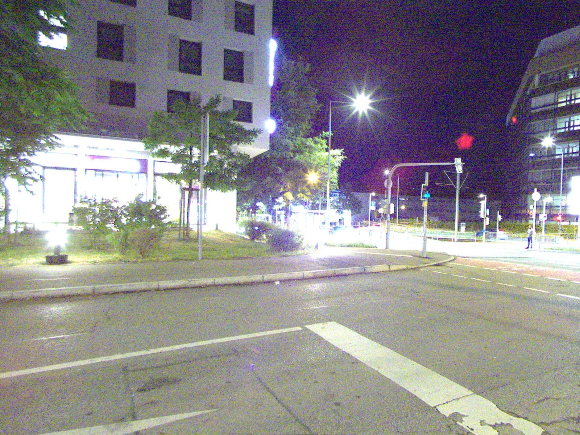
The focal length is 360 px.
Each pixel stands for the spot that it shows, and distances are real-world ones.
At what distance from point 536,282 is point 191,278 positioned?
8.15 meters

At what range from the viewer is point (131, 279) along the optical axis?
22.7 feet

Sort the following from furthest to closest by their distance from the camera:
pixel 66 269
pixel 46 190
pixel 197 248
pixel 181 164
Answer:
1. pixel 46 190
2. pixel 181 164
3. pixel 197 248
4. pixel 66 269

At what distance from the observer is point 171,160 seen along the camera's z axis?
13309 mm

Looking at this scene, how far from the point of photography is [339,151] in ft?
107

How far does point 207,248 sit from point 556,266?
11737 mm

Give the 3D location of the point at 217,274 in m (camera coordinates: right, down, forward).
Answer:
(-1.54, 1.18, 7.69)

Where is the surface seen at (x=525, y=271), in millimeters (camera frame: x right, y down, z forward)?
(7066, 1554, 10345)

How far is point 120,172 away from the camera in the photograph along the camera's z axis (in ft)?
65.1

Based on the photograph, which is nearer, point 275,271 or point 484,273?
point 275,271

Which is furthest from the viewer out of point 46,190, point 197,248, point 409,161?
point 409,161

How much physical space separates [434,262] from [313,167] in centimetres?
1848

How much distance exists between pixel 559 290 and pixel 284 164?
84.0ft

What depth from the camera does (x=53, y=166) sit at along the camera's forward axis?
18477mm

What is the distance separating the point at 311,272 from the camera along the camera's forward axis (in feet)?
29.0

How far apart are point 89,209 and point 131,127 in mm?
9863

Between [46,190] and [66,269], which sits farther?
[46,190]

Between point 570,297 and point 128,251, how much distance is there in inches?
426

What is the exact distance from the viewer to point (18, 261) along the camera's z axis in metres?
8.02

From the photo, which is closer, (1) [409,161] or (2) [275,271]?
(2) [275,271]

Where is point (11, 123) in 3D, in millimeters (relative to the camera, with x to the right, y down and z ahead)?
(-7389, -2410, 9927)

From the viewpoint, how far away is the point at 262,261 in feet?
31.1

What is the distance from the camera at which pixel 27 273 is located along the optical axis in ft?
23.1
